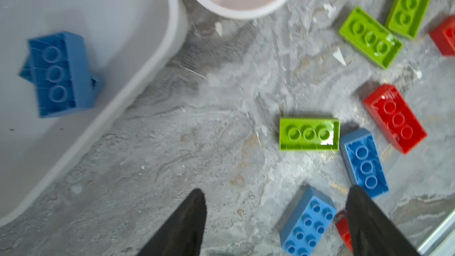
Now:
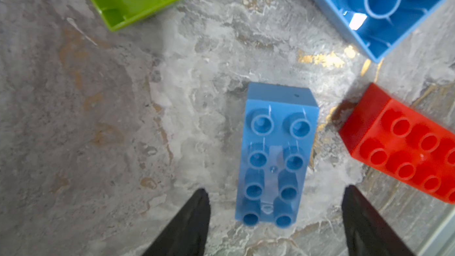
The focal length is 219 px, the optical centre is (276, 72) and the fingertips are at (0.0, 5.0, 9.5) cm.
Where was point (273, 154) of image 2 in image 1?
[313, 222]
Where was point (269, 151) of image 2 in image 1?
[312, 220]
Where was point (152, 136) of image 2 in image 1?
[257, 190]
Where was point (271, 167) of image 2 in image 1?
[311, 228]
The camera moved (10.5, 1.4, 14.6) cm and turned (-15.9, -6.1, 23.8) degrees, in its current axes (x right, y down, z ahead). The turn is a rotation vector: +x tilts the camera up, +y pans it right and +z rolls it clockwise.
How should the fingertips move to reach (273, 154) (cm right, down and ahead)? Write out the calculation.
Same point in image 1: (313, 222)
Lens distortion: small
With the camera's turn undone = (313, 222) rotated by (15.9, 6.1, -23.8) degrees = (372, 122)
Parallax in x = 372 - 273 = 99 px
Pixels from centre = 372 - 276 = 96 px
Depth = (focal length * move right - pixels from centre * move ahead) / parallax = (219 * 10.5 - 96 * 14.6) / 99 = (2299.5 - 1401.6) / 99 = 897.9 / 99 = 9.1 cm
Right of the camera: about -0.1 cm
Down from the camera: about 3.2 cm
Offset = (right, down, depth) - fingertips = (-0.1, 3.2, 9.1) - (0.0, 5.0, 9.5) = (-0.1, -1.8, -0.4) cm
Would closing now pinch that exact spot? no
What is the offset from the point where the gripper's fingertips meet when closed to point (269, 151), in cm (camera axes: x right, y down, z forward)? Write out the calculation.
Same point in image 1: (312, 220)
Lens distortion: small
With the camera's turn undone = (312, 220) rotated by (15.9, 6.1, -23.8) degrees = (371, 121)
Parallax in x = 371 - 269 = 102 px
Pixels from centre = 371 - 276 = 95 px
Depth = (focal length * move right - pixels from centre * move ahead) / parallax = (219 * 10.5 - 95 * 14.6) / 102 = (2299.5 - 1387) / 102 = 912.5 / 102 = 8.9 cm
Right of the camera: about -0.3 cm
Down from the camera: about 3.0 cm
Offset = (right, down, depth) - fingertips = (-0.3, 3.0, 8.9) - (0.0, 5.0, 9.5) = (-0.3, -2.0, -0.6) cm
Would closing now pinch that exact spot? no
